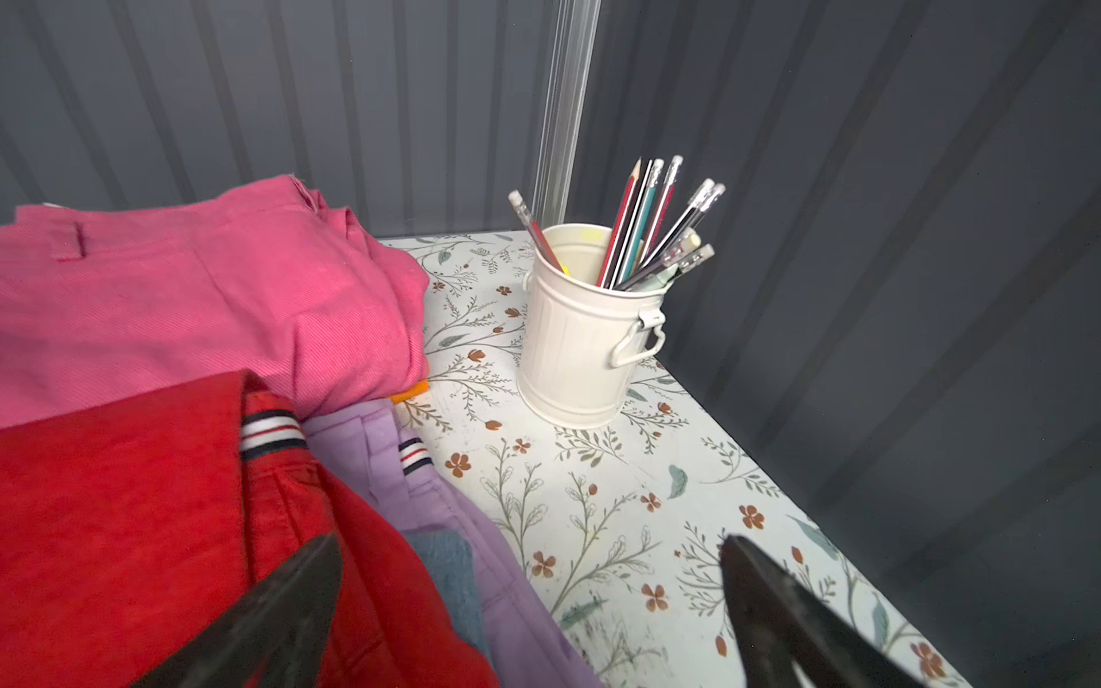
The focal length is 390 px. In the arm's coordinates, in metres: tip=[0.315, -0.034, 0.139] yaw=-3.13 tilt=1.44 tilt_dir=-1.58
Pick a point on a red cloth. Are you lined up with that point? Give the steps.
Red cloth: pixel (147, 526)
Spot straight below the gripper: below the picture
Gap right in the picture ≈ -0.117 m
Gap up in the picture ≈ 0.016 m
Picture right, in the arm's axes = (cos(yaw), sin(yaw)) = (cos(-3.13), sin(-3.13)) = (-1.000, -0.012)
Picture up, in the arm's axes = (-sin(yaw), cos(yaw)) = (0.012, -1.000)
Move = gap right * picture right + gap up * picture up = -0.117 * (-1.000, -0.012) + 0.016 * (0.012, -1.000) = (0.117, -0.015) m
Target = tip + move = (0.315, -0.034) + (0.117, -0.015) = (0.432, -0.049) m
Length of the move = sqrt(0.117^2 + (-0.015)^2) = 0.118 m
Lined up (within 0.02 m)? 0.118 >= 0.02, so no
